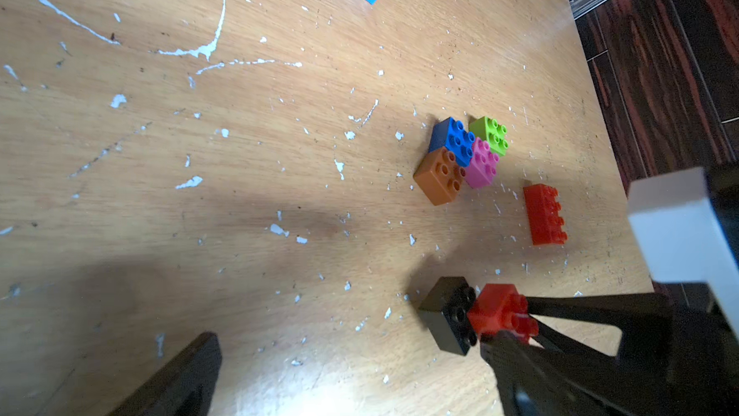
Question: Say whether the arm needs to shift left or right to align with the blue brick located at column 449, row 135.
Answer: Right.

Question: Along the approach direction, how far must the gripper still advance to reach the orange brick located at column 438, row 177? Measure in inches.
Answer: ~5.3 inches.

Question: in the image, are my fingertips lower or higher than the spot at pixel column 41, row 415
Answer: Higher.

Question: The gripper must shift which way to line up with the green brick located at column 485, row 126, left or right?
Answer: Right.

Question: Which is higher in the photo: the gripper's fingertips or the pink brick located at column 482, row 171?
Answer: The pink brick located at column 482, row 171.

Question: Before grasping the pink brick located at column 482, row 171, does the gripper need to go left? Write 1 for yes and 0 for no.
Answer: 0

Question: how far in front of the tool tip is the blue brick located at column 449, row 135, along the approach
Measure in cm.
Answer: ~16.8 centimeters.

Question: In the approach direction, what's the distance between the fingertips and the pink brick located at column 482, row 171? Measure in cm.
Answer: ~16.9 centimeters.

